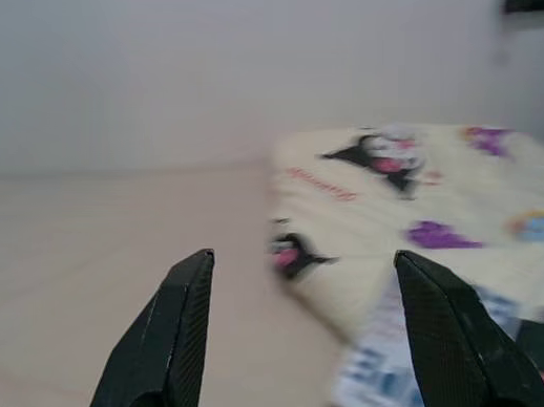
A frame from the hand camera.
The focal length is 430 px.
Give the depth of the surface at (x=368, y=313) relative to the camera. (Unit: inches) No need to be exact.
Answer: 22 inches
Give the depth of the printed packet near (x=399, y=384) relative to the camera. (Unit: inches) No need to be exact.
Answer: 19 inches
Give the depth of the surface at (x=272, y=163) relative to the camera. (Unit: inches) No need to be exact.
Answer: 38 inches
Give the depth of the surface at (x=234, y=38) relative to the camera. (Unit: inches) No need to be exact.
Answer: 37 inches
Give the depth of the surface at (x=461, y=202) relative to the camera. (Unit: inches) No need to be exact.
Answer: 32 inches
Give the depth of the surface at (x=327, y=18) relative to the camera. (Unit: inches) No need to be exact.
Answer: 36 inches
Depth estimate for the surface at (x=353, y=198), please. (Unit: inches) No need to be exact.
Answer: 32 inches
Where along the depth axis is the surface at (x=479, y=314), counting from the camera, in inches? No need to be exact.
Answer: 3 inches
